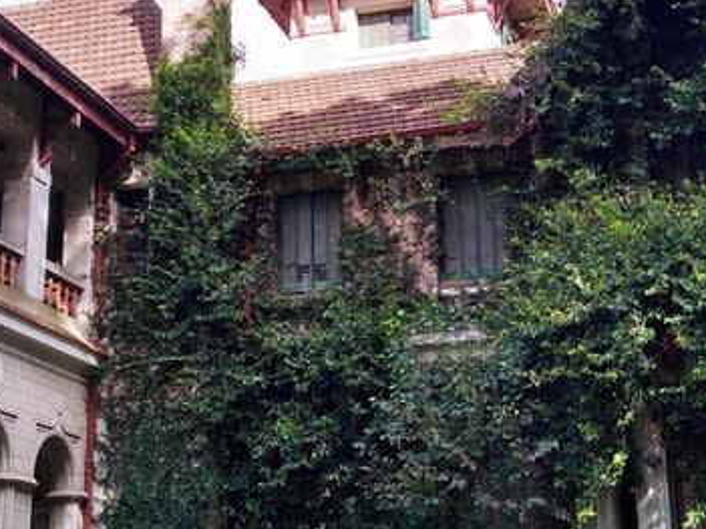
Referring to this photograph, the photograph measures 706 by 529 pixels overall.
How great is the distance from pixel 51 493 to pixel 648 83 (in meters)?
9.49

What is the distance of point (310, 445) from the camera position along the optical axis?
18.3 meters

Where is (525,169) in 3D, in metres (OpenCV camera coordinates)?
(2.28, -1.26, 19.18)

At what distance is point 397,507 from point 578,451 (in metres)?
2.34

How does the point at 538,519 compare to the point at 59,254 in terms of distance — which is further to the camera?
the point at 59,254

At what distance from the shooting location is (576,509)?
16.7 metres

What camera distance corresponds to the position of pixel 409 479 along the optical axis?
17.1 meters

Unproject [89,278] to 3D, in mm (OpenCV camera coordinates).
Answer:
(-3754, 204, 20267)

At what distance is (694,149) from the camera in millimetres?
18410

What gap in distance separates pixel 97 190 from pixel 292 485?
5415 millimetres

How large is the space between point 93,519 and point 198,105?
6032 millimetres

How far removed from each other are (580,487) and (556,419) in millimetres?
799

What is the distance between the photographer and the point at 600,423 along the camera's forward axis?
16244 millimetres

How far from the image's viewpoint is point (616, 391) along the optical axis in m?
16.2

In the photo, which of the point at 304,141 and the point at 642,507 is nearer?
the point at 642,507

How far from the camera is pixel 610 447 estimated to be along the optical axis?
16.3 metres

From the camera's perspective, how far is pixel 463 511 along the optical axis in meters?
17.1

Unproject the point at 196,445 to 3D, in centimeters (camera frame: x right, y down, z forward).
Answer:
(-208, 240, 1904)

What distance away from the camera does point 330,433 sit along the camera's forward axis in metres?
18.2

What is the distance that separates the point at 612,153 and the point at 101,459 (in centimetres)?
797
